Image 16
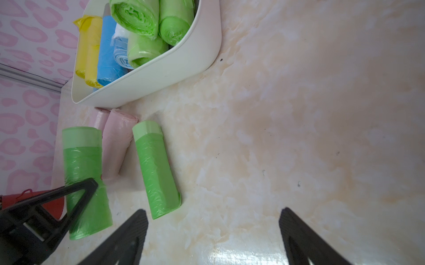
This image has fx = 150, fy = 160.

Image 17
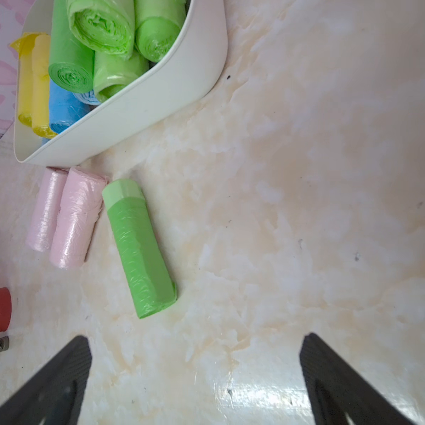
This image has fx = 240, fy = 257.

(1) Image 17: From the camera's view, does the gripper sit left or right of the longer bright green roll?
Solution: right
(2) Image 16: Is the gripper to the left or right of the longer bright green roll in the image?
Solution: right
